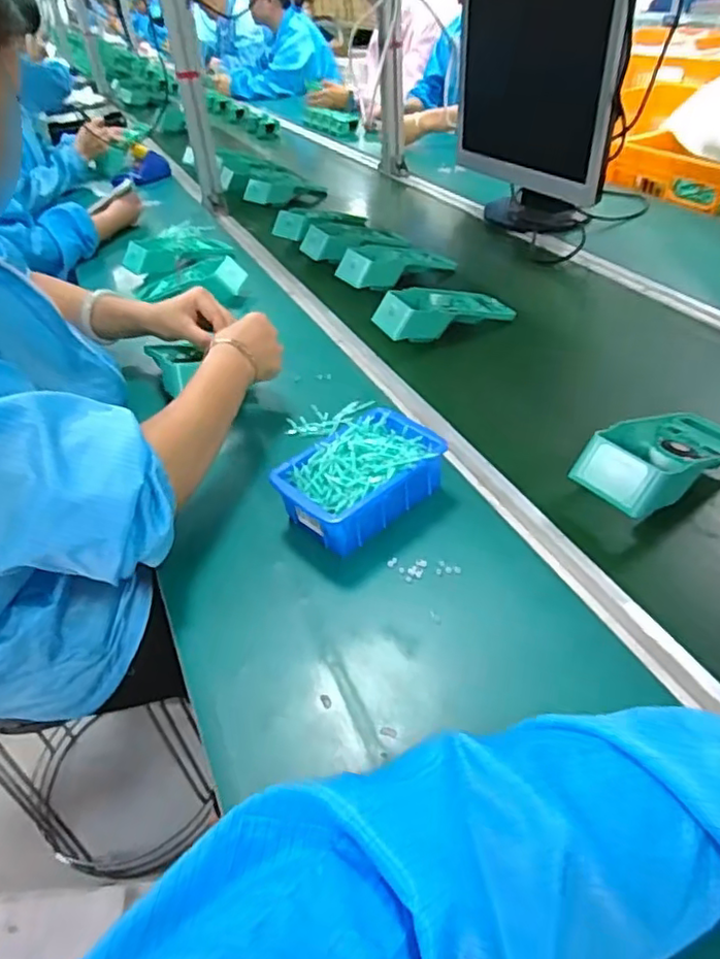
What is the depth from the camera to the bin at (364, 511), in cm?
59.3
